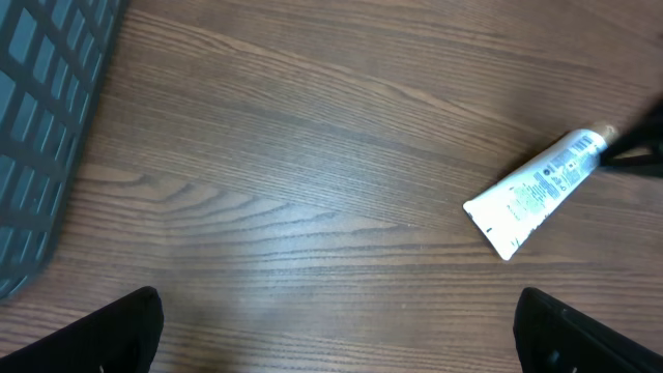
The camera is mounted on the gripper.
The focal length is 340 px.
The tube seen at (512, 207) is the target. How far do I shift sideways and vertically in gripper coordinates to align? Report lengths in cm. right by 19.7 centimetres / down by 11.0 centimetres
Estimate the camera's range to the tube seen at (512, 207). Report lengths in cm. 36.8 centimetres
